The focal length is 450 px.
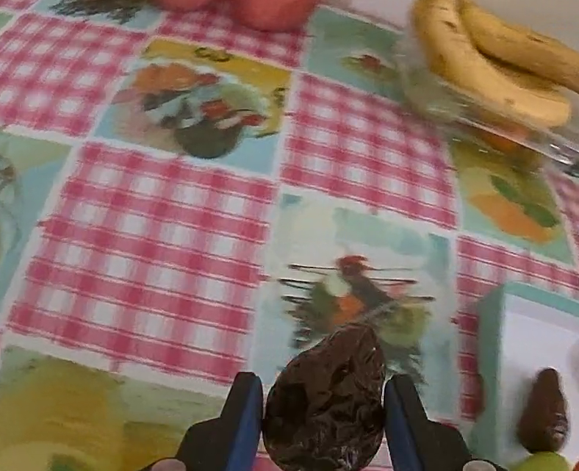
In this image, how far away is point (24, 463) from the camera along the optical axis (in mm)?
159

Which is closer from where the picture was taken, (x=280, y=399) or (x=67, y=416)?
(x=280, y=399)

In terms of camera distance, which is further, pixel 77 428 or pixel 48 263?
pixel 48 263

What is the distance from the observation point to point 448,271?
0.903 ft

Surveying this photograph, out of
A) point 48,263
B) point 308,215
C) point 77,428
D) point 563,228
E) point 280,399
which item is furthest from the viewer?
point 563,228

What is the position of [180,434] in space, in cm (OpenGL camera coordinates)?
(-5.1, -9.0, -18.8)

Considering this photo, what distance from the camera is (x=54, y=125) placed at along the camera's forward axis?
0.254 meters

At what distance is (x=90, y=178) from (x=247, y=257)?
4.07 inches

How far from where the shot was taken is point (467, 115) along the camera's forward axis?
12.18 inches

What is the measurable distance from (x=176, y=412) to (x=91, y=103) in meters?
0.200

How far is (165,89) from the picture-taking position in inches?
11.43

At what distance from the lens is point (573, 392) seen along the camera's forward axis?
25.0 cm

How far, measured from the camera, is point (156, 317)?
215 millimetres

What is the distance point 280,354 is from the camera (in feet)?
0.728

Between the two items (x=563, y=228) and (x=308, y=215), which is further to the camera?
(x=563, y=228)

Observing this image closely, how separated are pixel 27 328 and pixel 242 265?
118 millimetres

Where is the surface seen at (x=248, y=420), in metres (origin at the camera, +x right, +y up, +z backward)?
(-0.010, -0.044, -0.101)

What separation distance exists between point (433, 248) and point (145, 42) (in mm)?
260

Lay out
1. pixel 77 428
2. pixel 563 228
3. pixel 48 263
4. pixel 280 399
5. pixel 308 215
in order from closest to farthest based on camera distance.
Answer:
pixel 280 399 → pixel 77 428 → pixel 48 263 → pixel 308 215 → pixel 563 228

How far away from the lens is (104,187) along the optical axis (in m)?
0.244

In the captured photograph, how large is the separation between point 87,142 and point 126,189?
4.4 centimetres

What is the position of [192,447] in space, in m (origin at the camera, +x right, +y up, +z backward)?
(-0.020, -0.043, -0.083)

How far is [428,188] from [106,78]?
237 mm
